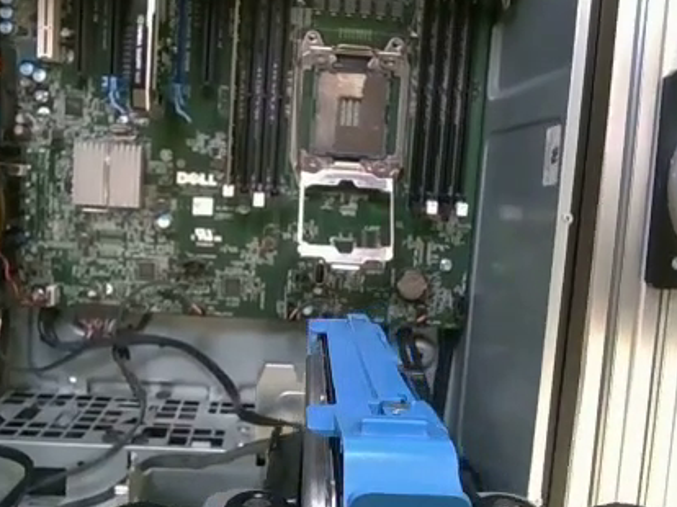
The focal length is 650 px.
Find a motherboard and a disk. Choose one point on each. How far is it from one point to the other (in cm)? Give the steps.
Motherboard: at (259, 110), depth: about 43.2 cm
Disk: at (372, 437), depth: about 11.2 cm
Offset in the image plane: about 14.0 cm
Depth offset = 43.2 - 11.2 = 32.0 cm
Distance = sqrt(offset in the image plane^2 + depth offset^2) = sqrt(14.0^2 + 32.0^2) = 34.9 cm
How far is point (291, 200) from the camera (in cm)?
44.2
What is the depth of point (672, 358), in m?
0.50
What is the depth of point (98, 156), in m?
0.42
